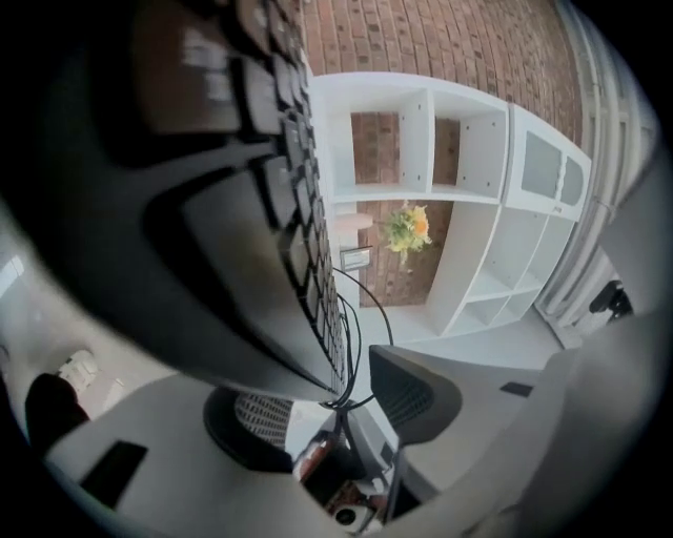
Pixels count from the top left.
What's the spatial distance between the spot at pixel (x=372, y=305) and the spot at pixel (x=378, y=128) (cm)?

approx 95.1 centimeters

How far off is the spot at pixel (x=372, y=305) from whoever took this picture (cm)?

It's 102.2 centimeters away.

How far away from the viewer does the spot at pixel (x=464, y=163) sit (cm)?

I'd estimate 40.4 centimeters.

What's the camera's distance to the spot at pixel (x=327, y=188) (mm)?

Close to 350 millimeters.

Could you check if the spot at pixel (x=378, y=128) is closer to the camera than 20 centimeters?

No

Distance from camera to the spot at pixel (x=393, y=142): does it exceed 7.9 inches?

Yes

